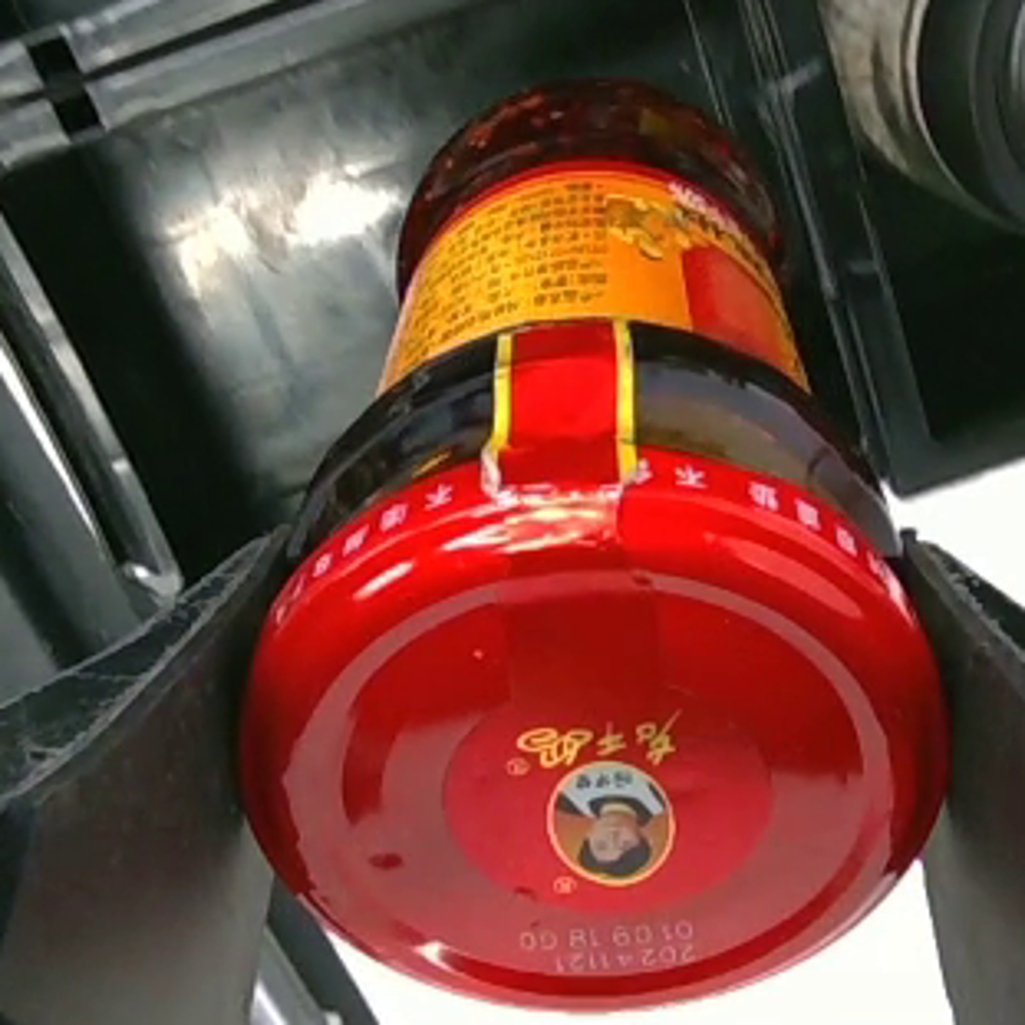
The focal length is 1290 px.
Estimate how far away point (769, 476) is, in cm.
11.2
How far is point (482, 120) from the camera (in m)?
0.21
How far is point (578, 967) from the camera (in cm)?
12.9
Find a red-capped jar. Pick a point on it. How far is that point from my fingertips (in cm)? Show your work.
Where the fingertips would meet: pixel (599, 575), depth ≈ 14.9 cm
Red-capped jar: pixel (598, 720), depth ≈ 11.3 cm
Forward = object depth − fingertip depth = 11.3 − 14.9 = -3.6 cm
Right of the fingertips ≈ 0.0 cm
Down from the fingertips ≈ 0.8 cm
Total distance = √(forward² + right² + down²) = √((-3.6)² + 0.0² + 0.8²) = 3.7 cm
